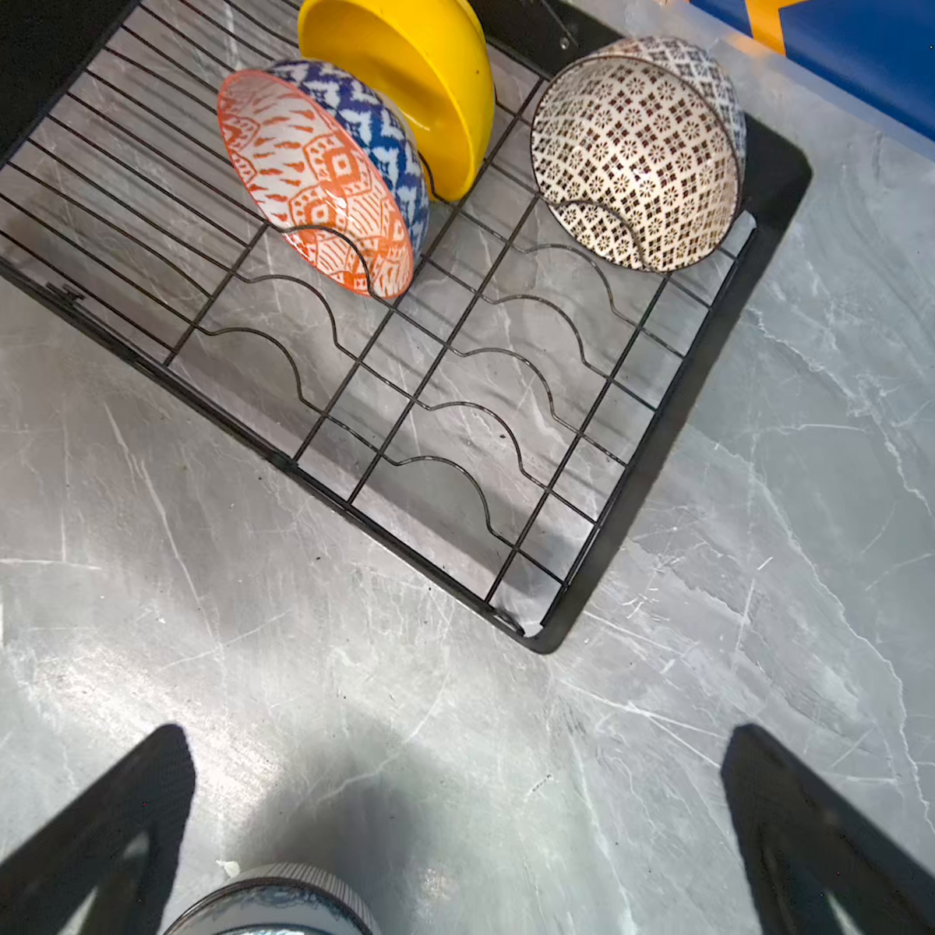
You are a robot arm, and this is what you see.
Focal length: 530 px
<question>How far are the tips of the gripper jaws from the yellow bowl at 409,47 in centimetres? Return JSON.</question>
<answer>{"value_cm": 28.2}</answer>
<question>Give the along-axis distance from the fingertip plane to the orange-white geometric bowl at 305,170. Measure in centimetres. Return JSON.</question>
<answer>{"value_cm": 27.8}</answer>
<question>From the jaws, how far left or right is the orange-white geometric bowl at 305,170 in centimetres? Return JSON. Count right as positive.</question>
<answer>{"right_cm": -8.8}</answer>
